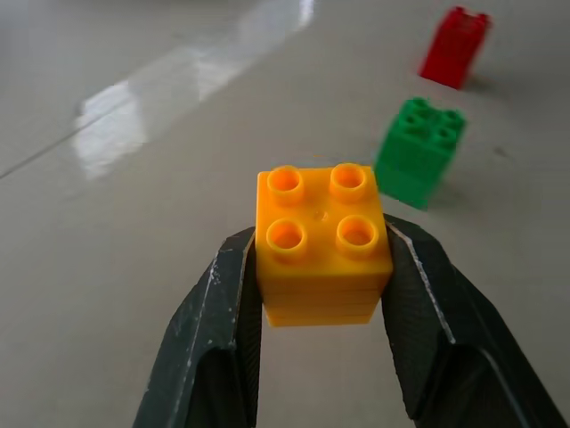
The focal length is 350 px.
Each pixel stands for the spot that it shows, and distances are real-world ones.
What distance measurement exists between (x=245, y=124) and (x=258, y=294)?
0.434 feet

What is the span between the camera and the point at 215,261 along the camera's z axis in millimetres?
77

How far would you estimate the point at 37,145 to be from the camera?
0.178m

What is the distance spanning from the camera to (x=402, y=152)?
160 mm

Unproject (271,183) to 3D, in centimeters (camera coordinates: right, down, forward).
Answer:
(-0.3, -0.8, 9.0)

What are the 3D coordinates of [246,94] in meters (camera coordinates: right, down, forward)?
(-0.024, -0.075, 0.216)

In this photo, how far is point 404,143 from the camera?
0.157 m

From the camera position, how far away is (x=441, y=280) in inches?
2.59

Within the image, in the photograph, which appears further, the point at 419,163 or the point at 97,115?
the point at 97,115

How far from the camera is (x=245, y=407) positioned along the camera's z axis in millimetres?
66

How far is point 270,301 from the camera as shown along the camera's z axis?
90 millimetres

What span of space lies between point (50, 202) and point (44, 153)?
0.035m

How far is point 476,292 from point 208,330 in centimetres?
4.9

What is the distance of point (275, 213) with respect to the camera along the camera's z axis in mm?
90

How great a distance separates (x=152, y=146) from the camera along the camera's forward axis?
18.2cm

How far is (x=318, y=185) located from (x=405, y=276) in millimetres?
33

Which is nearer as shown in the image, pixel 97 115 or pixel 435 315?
pixel 435 315

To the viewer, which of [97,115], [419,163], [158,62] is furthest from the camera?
[158,62]

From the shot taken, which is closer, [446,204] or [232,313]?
[232,313]

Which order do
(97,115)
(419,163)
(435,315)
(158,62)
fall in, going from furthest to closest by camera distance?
(158,62)
(97,115)
(419,163)
(435,315)

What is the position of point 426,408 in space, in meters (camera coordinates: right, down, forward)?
(0.027, 0.036, 0.065)

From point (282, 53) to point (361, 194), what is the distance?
0.634 feet

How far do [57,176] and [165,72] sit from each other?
99 mm
